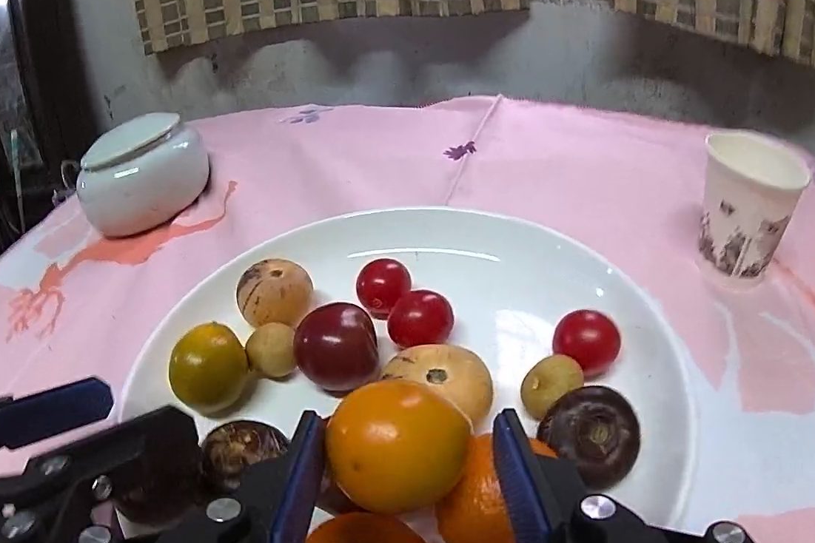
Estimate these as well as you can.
**Question:** Quick check: width of the round orange fruit? A rough figure will do.
**Answer:** 0.04 metres

**Question:** Estimate how far from the lens the round orange fruit is. A rough figure will do.
**Answer:** 0.11 metres

